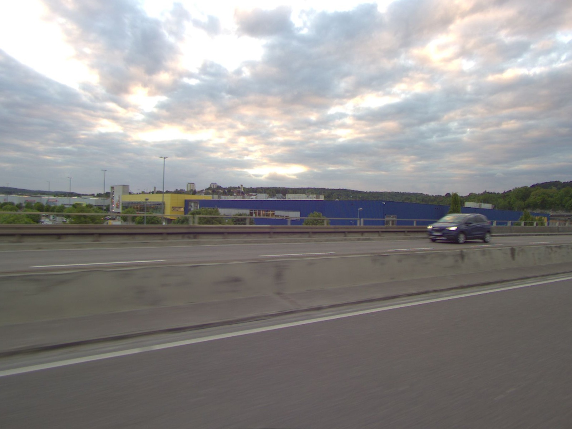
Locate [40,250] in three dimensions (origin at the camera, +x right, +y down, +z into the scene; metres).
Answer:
(-7.91, 1.10, 11.01)

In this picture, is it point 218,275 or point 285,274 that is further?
point 285,274

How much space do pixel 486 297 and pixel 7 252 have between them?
12756 mm

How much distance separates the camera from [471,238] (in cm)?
1962

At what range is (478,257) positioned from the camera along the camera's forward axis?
31.5ft

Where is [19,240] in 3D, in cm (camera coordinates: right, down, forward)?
(-898, 82, 1149)

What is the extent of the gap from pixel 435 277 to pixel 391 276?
1329 millimetres

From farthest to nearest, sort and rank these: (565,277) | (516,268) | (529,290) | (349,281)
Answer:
(516,268) → (565,277) → (529,290) → (349,281)

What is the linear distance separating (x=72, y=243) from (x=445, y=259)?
11707 millimetres

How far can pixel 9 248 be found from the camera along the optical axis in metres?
10.9

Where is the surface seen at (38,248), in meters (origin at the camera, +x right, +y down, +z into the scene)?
(-8.19, 1.10, 11.31)

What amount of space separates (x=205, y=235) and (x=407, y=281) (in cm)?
970

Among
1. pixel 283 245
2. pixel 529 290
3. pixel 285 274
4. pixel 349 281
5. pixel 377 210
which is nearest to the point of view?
pixel 285 274

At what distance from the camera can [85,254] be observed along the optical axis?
409 inches

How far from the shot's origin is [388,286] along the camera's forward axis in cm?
713

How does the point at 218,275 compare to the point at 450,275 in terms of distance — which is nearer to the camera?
the point at 218,275

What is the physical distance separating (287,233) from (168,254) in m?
7.75

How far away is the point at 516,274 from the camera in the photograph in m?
9.44

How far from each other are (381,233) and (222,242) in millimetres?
10385

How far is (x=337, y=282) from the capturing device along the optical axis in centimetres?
680

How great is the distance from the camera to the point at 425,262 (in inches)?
327

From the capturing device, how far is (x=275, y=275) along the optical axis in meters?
6.08

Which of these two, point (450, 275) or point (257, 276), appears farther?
point (450, 275)
